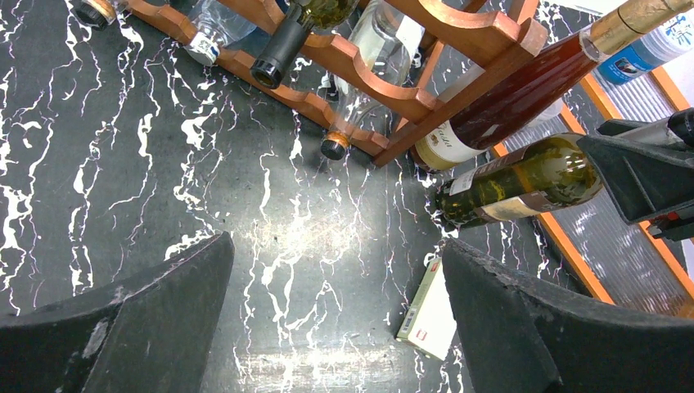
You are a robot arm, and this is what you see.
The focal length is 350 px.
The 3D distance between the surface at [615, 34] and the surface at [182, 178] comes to 425 millimeters.
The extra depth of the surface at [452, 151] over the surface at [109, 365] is 360 millimeters.
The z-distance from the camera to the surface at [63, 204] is 367 millimeters.
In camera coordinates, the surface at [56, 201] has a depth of 365 millimeters.
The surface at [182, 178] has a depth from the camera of 407 millimeters.
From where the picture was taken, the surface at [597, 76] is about 434 millimeters away.
